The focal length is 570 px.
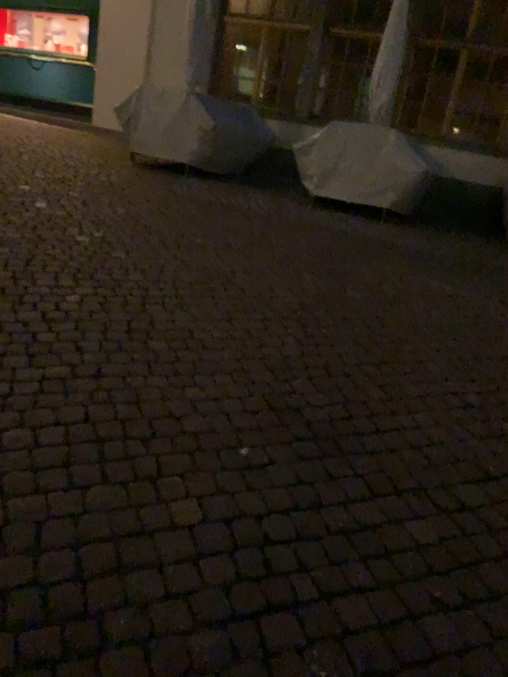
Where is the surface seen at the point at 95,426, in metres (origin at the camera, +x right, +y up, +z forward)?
(-0.57, -0.34, 2.06)

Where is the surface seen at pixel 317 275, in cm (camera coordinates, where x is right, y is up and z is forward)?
(46, 40, 408)

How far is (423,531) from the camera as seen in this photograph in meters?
1.82

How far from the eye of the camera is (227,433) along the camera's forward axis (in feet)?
7.05

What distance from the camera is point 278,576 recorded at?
1.57m

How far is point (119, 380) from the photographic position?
7.73 feet

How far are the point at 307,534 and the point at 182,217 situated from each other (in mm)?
3467

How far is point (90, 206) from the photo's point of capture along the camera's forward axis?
14.7 feet

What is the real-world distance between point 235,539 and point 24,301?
1855 millimetres

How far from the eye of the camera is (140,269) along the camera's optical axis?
3.56 meters

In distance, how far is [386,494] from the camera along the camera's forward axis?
6.47ft

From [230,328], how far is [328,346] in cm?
52

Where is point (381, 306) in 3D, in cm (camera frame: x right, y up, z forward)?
(83, 16, 368)

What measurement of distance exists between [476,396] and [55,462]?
193 centimetres

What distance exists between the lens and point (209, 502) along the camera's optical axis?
1803 millimetres

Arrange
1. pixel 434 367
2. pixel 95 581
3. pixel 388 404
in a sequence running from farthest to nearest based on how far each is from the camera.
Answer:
pixel 434 367 > pixel 388 404 > pixel 95 581

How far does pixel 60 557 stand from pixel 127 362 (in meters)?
1.10

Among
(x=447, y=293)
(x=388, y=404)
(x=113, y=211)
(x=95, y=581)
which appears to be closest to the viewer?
(x=95, y=581)

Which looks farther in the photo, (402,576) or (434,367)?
(434,367)

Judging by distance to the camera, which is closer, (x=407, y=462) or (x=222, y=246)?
(x=407, y=462)

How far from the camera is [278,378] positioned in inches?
102

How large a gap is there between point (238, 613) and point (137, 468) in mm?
625
